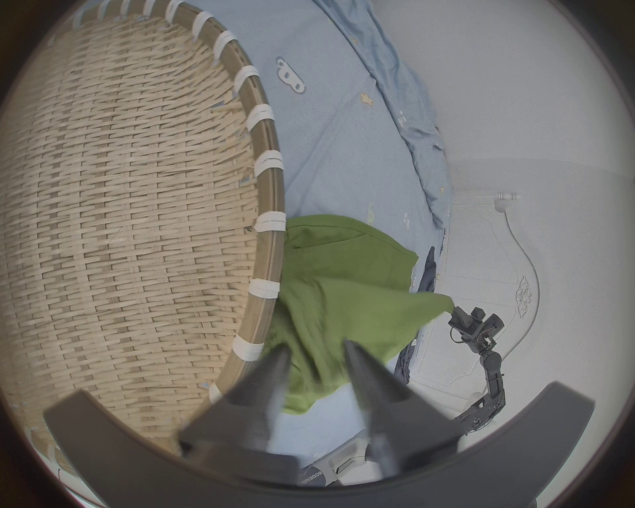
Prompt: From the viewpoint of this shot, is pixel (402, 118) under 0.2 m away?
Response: no

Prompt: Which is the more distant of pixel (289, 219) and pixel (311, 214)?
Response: pixel (311, 214)

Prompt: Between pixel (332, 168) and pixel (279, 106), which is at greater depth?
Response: pixel (332, 168)

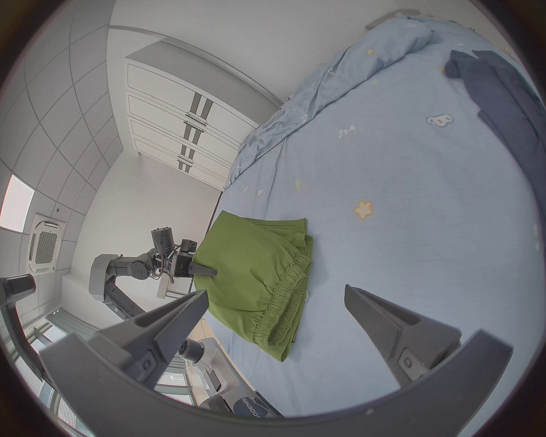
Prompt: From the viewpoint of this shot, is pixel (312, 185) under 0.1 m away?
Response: no

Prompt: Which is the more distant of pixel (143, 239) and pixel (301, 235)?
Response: pixel (143, 239)

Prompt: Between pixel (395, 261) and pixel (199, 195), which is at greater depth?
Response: pixel (199, 195)

